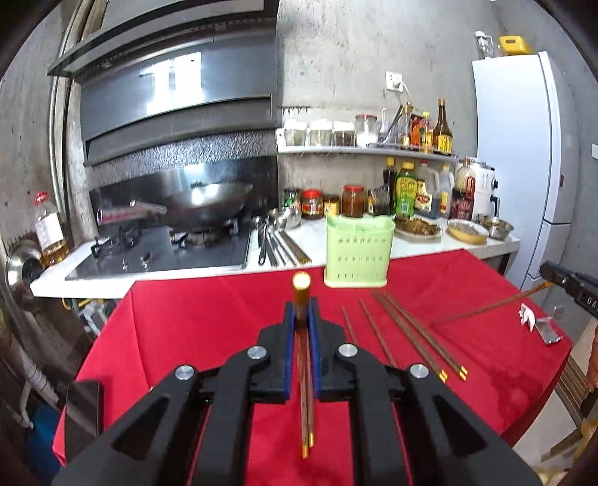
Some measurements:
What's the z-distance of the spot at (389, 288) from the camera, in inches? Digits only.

18.6

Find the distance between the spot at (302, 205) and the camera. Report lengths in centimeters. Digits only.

89.3

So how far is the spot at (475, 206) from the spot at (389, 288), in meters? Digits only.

0.747

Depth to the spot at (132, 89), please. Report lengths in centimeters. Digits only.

56.3

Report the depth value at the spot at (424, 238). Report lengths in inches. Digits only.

26.8

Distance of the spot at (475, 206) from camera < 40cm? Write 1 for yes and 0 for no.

0

